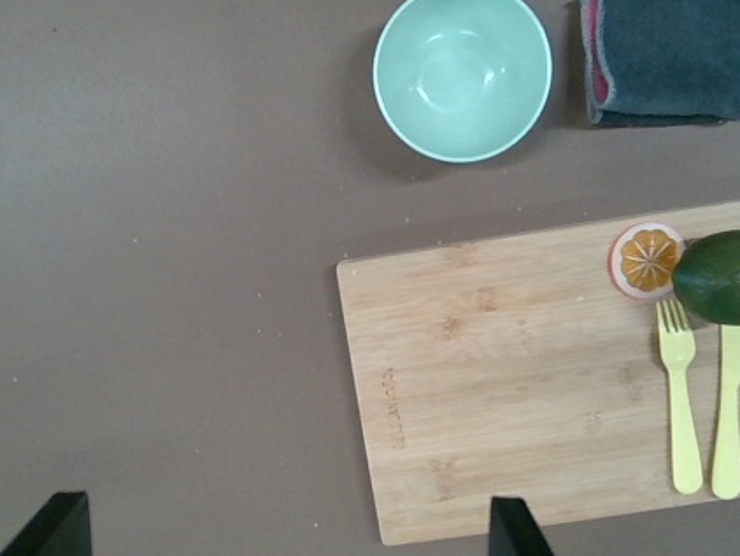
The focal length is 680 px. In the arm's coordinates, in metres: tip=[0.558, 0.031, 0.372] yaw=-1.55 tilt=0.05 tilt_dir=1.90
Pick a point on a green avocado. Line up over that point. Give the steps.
Green avocado: at (735, 276)
Going straight down, the gripper lands at: (344, 282)
Gap right in the image ≈ 0.265 m
Gap up in the image ≈ 0.011 m
Image right, in the arm's axes = (cos(yaw), sin(yaw)) = (cos(-1.55), sin(-1.55)) = (0.021, -1.000)
Image up, in the arm's axes = (-sin(yaw), cos(yaw)) = (1.000, 0.021)
Move = gap right · image right + gap up · image up = 0.265 · (0.021, -1.000) + 0.011 · (1.000, 0.021) = (0.017, -0.265) m
Target = tip + move = (0.558, 0.031) + (0.017, -0.265) = (0.575, -0.234) m
Length of the move = √(0.017² + (-0.265)²) = 0.266 m
Lined up before the move (within 0.02 m)? 0.266 ≥ 0.02, so no
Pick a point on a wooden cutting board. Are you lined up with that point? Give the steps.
Wooden cutting board: at (509, 372)
Going straight down, the gripper lands at: (344, 282)
Gap right in the image ≈ 0.127 m
Gap up in the image ≈ -0.072 m
Image right, in the arm's axes = (cos(yaw), sin(yaw)) = (cos(-1.55), sin(-1.55)) = (0.021, -1.000)
Image up, in the arm's axes = (-sin(yaw), cos(yaw)) = (1.000, 0.021)
Move = gap right · image right + gap up · image up = 0.127 · (0.021, -1.000) + (-0.072) · (1.000, 0.021) = (-0.069, -0.129) m
Target = tip + move = (0.558, 0.031) + (-0.069, -0.129) = (0.489, -0.098) m
Length of the move = √((-0.069)² + (-0.129)²) = 0.146 m
Lined up (within 0.02 m)? 0.146 ≥ 0.02, so no
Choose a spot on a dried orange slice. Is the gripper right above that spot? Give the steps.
Dried orange slice: at (646, 253)
Going straight down, the gripper lands at: (344, 282)
Gap right in the image ≈ 0.224 m
Gap up in the image ≈ 0.021 m
Image right, in the arm's axes = (cos(yaw), sin(yaw)) = (cos(-1.55), sin(-1.55)) = (0.021, -1.000)
Image up, in the arm's axes = (-sin(yaw), cos(yaw)) = (1.000, 0.021)
Move = gap right · image right + gap up · image up = 0.224 · (0.021, -1.000) + 0.021 · (1.000, 0.021) = (0.026, -0.224) m
Target = tip + move = (0.558, 0.031) + (0.026, -0.224) = (0.584, -0.193) m
Length of the move = √(0.026² + (-0.224)²) = 0.226 m
Lined up (within 0.02 m)? 0.226 ≥ 0.02, so no
